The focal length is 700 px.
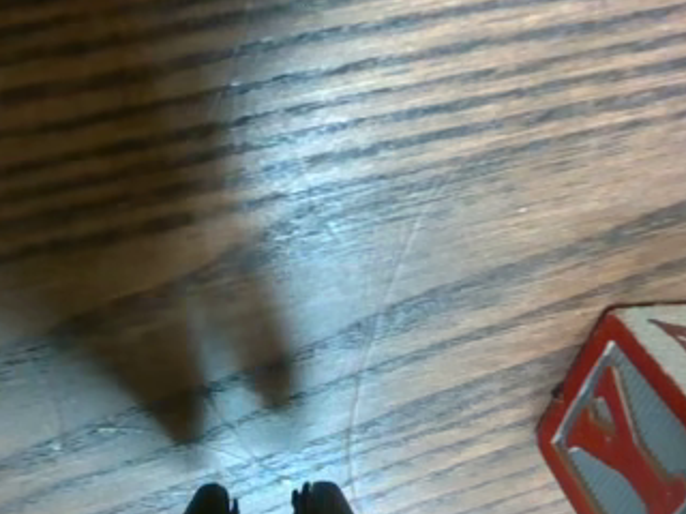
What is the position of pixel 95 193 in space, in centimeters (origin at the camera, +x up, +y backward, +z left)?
(0.6, -6.7, 2.5)

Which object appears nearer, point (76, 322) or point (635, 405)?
point (76, 322)

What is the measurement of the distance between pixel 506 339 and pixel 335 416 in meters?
0.026

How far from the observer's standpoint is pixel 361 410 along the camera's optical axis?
0.101 m

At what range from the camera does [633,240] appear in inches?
3.70

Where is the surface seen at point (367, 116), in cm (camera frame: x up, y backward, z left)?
(1.4, -7.1, -0.2)

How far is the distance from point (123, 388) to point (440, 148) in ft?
0.157

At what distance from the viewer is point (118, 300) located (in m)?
0.076

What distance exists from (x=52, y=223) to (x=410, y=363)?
0.170 ft

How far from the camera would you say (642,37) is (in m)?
0.074

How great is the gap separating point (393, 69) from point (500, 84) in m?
0.012

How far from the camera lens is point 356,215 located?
0.078 meters

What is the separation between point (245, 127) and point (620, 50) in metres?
0.039

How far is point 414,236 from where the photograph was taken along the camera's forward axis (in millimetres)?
83

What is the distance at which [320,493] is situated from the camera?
8.7 cm

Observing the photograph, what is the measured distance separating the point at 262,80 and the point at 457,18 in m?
0.019

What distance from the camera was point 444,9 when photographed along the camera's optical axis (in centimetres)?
6.6

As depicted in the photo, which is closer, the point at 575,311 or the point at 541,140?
the point at 541,140

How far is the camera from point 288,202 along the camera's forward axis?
74mm

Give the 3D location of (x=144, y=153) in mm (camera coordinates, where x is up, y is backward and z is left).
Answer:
(10, -66, 19)

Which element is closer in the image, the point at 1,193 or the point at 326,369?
the point at 1,193
